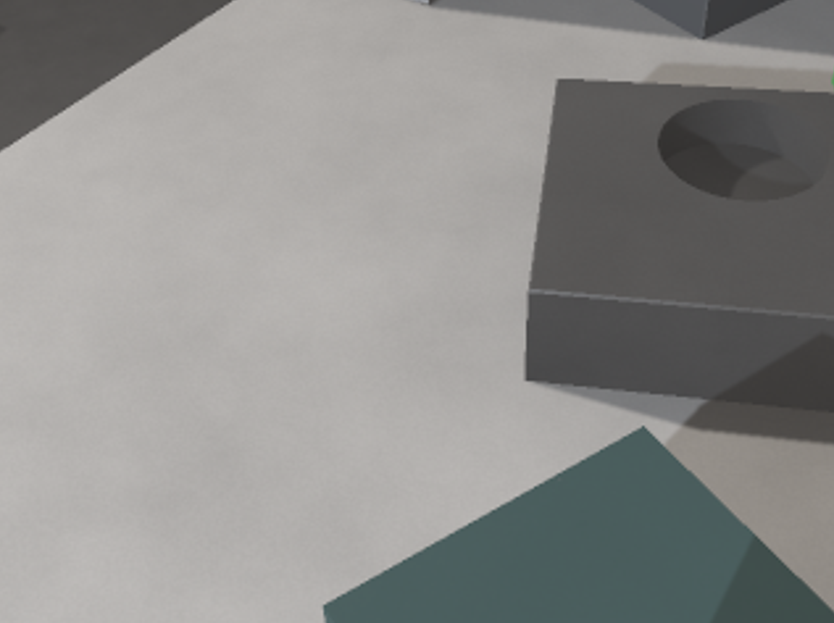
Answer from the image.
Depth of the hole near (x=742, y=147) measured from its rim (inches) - 0.5 inches
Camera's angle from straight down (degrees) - 45 deg
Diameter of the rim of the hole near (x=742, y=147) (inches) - 1.4 inches
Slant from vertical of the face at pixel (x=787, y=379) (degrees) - 0 deg
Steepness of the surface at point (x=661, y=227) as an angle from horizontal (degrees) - 0 deg
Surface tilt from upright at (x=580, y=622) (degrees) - 90 deg
